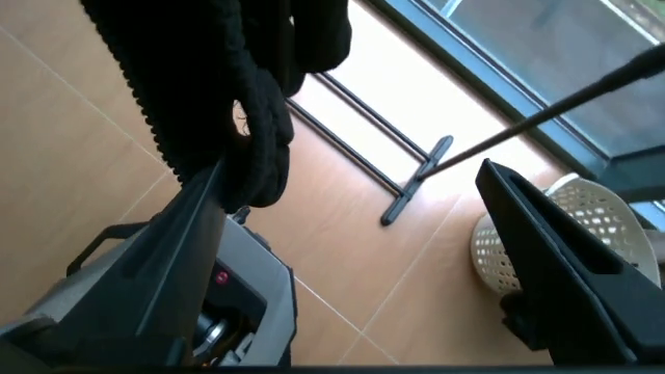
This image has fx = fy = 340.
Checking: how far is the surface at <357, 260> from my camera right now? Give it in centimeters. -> I'd estimate 115.6cm.
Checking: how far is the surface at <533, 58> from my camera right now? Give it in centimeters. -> I'd estimate 116.5cm.
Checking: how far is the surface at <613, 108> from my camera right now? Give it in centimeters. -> I'd estimate 111.0cm.
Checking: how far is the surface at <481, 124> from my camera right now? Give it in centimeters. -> I'd estimate 129.2cm.
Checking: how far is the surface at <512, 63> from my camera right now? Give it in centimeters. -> I'd estimate 124.0cm.
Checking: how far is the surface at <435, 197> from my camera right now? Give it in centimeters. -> I'd estimate 123.0cm.
